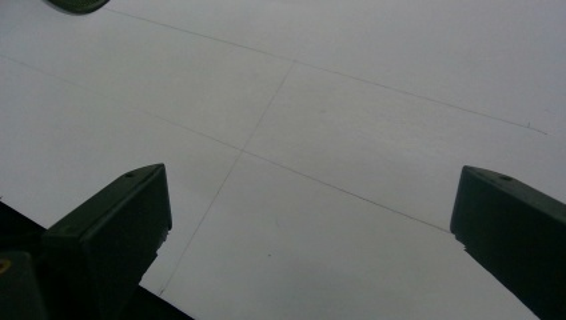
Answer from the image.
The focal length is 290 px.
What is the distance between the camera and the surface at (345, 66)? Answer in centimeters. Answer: 24.0 centimeters or so.
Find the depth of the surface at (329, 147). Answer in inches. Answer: Maybe 8.3 inches.
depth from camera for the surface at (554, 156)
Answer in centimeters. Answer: Looks like 19.0 centimeters.
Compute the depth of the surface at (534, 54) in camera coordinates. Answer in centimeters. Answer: Somewhere near 22.7 centimeters.
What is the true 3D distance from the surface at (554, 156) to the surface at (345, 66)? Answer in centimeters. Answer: Roughly 15.7 centimeters.
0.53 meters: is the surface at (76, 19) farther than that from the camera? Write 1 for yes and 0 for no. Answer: 0
